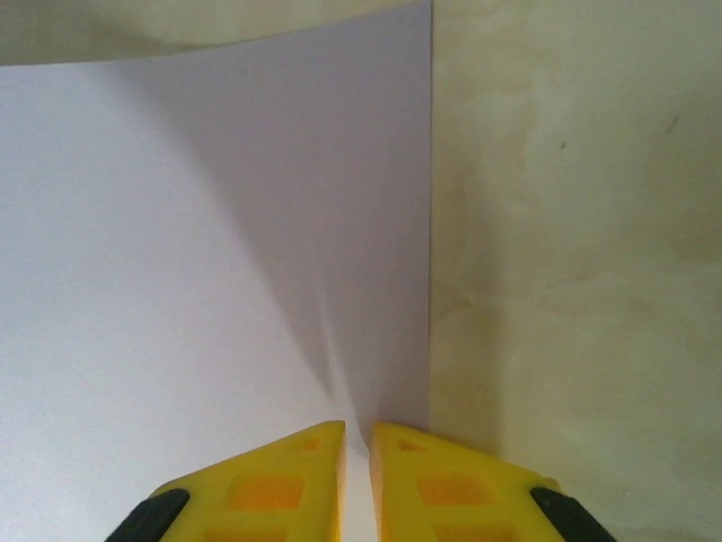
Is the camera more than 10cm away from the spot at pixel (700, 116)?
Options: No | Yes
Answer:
No
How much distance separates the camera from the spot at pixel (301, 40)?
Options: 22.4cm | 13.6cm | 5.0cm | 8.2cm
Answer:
8.2cm
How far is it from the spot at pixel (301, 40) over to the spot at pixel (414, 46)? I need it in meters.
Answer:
0.023m
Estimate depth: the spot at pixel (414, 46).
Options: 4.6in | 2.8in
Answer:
2.8in
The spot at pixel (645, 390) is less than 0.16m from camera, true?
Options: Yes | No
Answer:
Yes
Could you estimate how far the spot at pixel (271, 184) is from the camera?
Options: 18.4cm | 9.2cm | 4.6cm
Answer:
9.2cm
